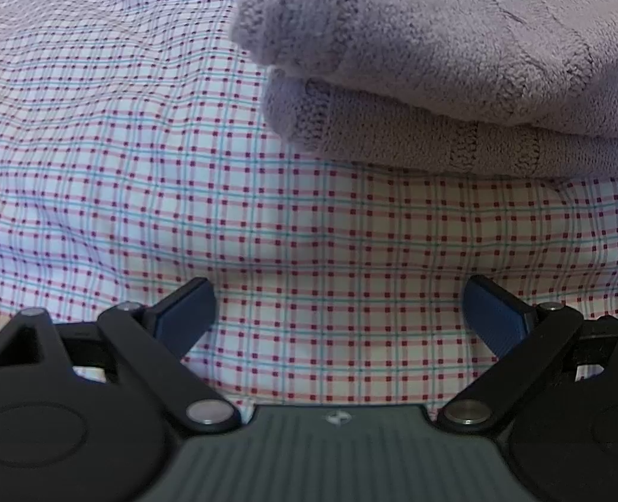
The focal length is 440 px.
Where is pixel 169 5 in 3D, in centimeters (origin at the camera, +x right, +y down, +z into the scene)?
(-8.1, -13.4, 21.1)

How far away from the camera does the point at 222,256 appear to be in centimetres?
16.6

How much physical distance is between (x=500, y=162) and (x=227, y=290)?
4.38 inches

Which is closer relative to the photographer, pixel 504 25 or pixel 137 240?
pixel 504 25

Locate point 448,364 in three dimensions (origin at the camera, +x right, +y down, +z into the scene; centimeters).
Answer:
(5.1, 4.4, 15.6)

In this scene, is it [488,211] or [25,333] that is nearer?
[25,333]

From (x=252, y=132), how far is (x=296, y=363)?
88 millimetres

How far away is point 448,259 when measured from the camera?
0.159m

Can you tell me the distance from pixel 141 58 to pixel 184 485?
0.637ft

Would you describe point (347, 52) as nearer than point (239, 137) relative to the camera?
Yes

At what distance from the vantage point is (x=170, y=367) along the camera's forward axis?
7.8 cm

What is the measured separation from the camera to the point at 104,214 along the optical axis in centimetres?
16.3

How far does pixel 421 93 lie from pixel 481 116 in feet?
0.069

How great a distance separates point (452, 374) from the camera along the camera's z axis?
155mm

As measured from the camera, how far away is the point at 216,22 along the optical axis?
0.641ft

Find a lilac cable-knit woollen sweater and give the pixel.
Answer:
(510, 38)

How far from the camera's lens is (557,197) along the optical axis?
0.498 feet

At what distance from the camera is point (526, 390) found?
68mm
